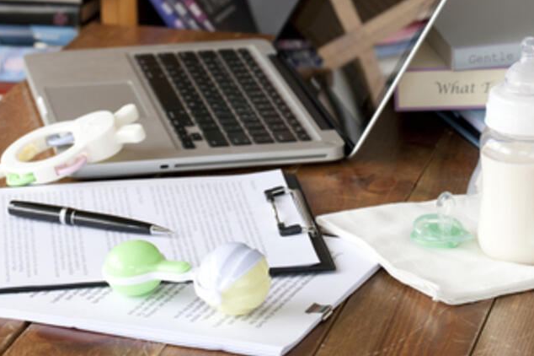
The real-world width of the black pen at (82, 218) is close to 11 mm.
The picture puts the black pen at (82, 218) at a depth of 1071 mm.
